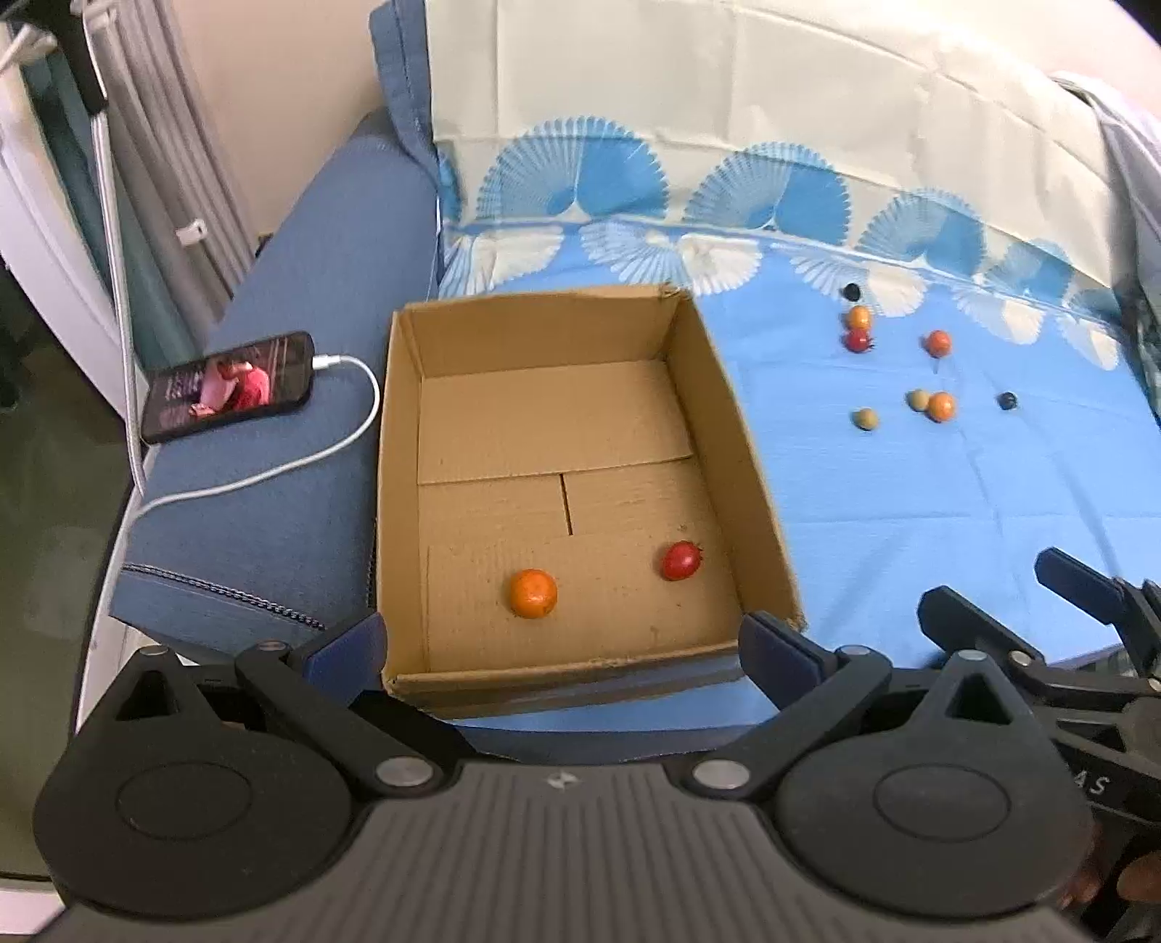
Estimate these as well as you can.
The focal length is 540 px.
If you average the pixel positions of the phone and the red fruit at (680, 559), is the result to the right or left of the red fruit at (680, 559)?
Left

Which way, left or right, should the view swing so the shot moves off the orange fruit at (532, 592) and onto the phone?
Left

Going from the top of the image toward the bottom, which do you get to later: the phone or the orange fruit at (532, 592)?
The orange fruit

